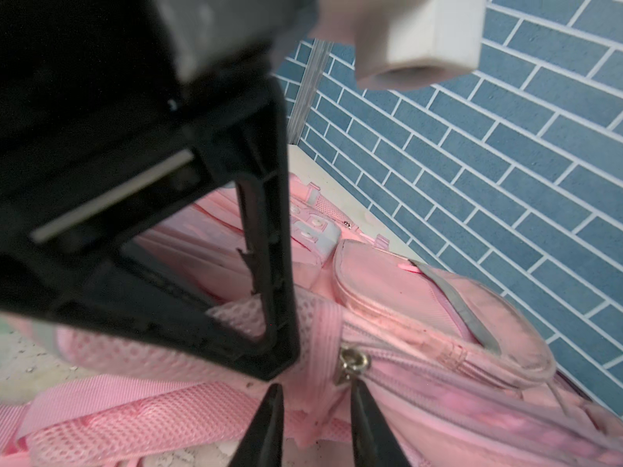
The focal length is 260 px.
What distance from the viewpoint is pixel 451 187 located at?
0.516 m

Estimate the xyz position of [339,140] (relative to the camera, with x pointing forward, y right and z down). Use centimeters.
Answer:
(69.2, 7.4, -22.4)

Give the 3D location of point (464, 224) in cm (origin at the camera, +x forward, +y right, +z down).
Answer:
(50.7, 29.7, -1.6)

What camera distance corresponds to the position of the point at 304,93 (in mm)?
723

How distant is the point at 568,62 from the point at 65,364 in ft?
2.183

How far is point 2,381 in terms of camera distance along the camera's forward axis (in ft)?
0.533

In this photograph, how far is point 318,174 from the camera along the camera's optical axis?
2.138ft

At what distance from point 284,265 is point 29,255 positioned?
0.047 metres

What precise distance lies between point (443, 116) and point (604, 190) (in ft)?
0.864

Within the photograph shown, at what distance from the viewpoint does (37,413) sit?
0.491 feet

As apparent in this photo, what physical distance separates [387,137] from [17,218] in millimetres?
632

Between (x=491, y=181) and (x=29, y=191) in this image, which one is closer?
(x=29, y=191)

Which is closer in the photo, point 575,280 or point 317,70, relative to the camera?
point 575,280

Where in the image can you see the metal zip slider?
(352, 362)

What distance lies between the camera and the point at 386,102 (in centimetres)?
59.0

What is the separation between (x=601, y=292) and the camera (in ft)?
1.267

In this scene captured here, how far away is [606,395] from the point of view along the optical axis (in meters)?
0.392

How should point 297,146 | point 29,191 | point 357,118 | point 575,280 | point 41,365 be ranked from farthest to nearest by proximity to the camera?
1. point 297,146
2. point 357,118
3. point 575,280
4. point 41,365
5. point 29,191
